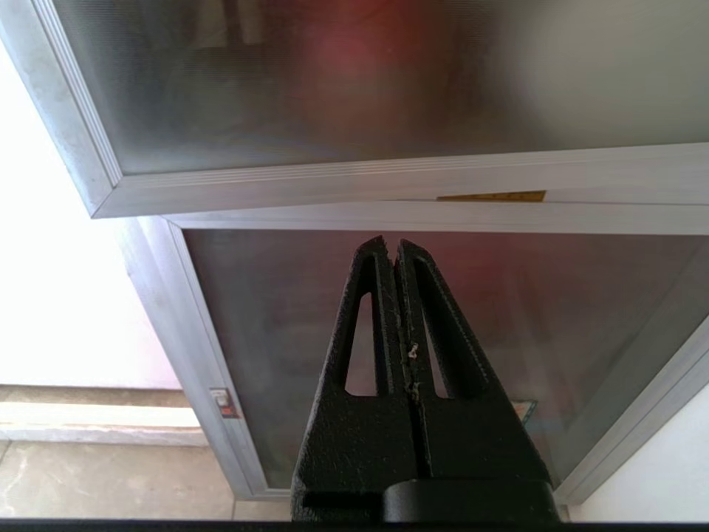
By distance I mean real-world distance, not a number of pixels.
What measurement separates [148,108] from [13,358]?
0.922 meters

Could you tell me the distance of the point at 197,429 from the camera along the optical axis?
3.777ft

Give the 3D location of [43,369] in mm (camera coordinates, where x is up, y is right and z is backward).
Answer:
(-226, -683, -1035)

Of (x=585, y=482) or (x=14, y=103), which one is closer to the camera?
(x=14, y=103)

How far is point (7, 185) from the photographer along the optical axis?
0.683 meters

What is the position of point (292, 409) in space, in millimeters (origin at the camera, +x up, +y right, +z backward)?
(-206, -90, -686)

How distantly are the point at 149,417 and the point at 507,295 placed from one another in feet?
3.109

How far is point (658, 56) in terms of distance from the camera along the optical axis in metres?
0.325

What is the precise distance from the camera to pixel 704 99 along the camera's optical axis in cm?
34.5

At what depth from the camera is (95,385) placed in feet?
3.537

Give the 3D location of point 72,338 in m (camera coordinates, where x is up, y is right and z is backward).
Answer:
(-0.144, -0.565, -0.949)

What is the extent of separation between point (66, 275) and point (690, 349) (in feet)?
3.039

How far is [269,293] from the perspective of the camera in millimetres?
504

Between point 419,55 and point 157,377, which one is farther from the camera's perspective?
point 157,377

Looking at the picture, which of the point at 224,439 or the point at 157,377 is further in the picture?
the point at 157,377

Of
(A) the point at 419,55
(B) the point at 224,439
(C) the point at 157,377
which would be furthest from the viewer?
(C) the point at 157,377

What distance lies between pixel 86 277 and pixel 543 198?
752 millimetres

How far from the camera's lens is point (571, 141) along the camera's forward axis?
36.9 centimetres

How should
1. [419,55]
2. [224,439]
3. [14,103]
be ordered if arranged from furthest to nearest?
1. [224,439]
2. [14,103]
3. [419,55]

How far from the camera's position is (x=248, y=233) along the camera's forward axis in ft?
1.457

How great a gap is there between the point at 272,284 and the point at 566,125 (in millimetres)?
305

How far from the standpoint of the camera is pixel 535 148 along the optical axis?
14.76 inches

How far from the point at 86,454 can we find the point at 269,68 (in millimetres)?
1191
